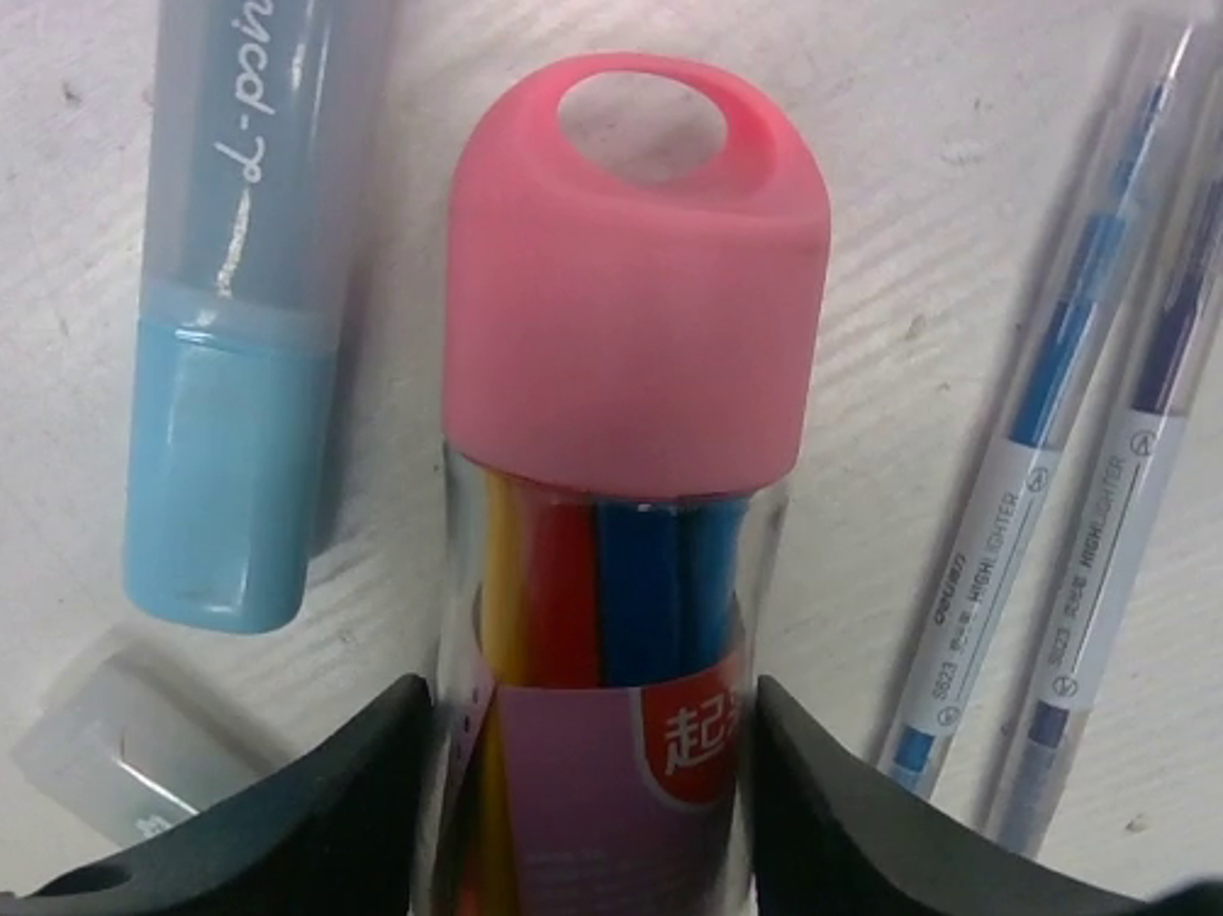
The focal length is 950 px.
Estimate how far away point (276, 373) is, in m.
0.114
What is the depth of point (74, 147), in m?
0.116
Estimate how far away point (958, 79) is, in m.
0.117
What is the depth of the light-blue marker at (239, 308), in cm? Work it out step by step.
Actual size ~ 2.3 cm
Opposite edges: (140, 301), (344, 317)
Size in the image = sqrt((344 - 140)**2 + (317 - 301)**2) = 205 px
Depth = focal length * actual size / size in the image = 950 * 2.3 / 205 = 10.7 cm
